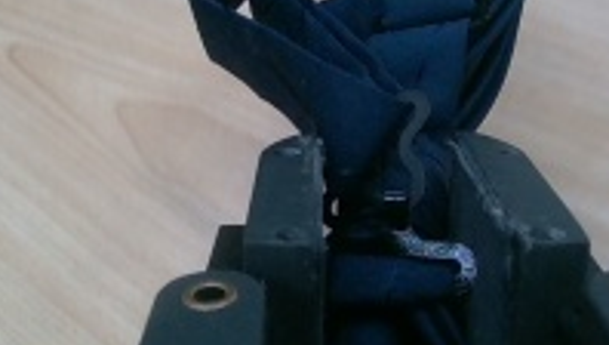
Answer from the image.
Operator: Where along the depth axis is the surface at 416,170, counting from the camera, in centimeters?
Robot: The depth is 10.0 centimeters.
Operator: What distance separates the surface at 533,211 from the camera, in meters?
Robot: It's 0.079 meters away.
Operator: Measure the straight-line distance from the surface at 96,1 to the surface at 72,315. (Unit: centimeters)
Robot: Somewhere around 12.3 centimeters.
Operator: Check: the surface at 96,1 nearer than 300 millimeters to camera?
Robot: Yes
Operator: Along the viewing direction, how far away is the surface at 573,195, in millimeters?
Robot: Roughly 146 millimeters.
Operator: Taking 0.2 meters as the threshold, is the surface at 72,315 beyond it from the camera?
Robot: No
